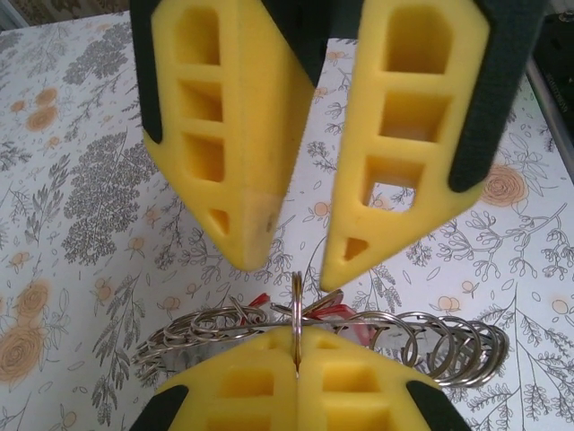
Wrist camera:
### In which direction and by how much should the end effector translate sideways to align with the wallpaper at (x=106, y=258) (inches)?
6.4 in left

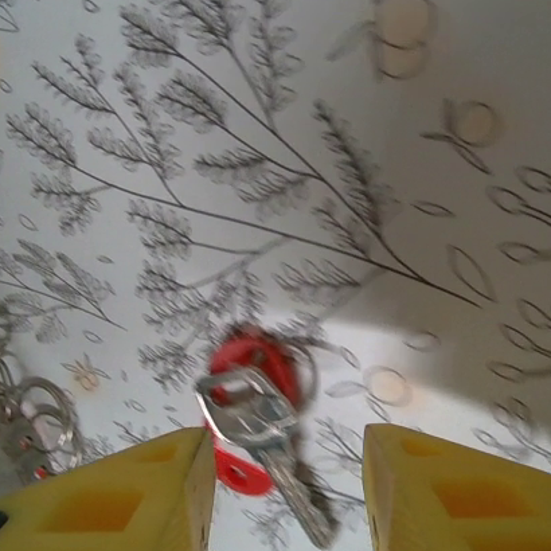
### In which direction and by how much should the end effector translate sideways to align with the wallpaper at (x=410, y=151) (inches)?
0.8 in right

